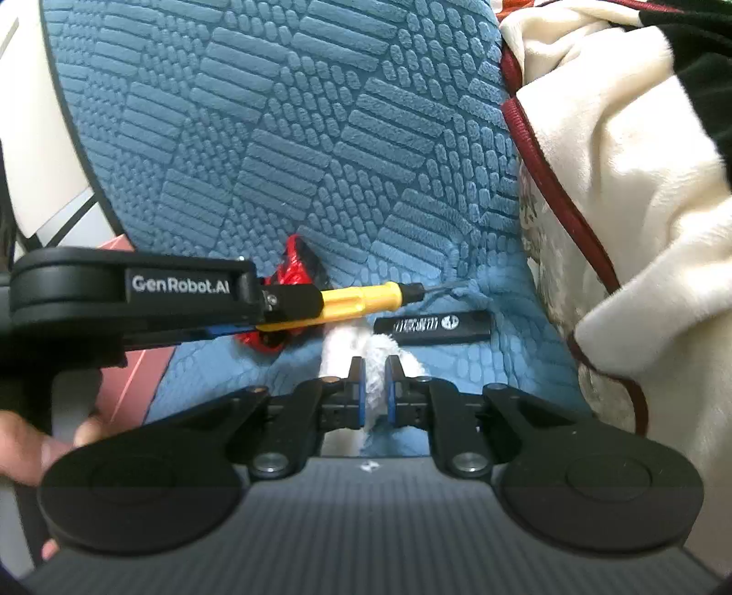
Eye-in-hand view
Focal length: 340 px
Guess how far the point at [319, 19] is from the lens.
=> 17.0 cm
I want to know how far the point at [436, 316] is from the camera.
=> 23.5 cm
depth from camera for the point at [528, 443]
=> 5.8 cm
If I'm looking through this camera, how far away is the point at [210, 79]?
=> 19.5 cm
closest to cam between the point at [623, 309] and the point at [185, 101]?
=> the point at [623, 309]
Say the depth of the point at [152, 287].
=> 7.7 cm
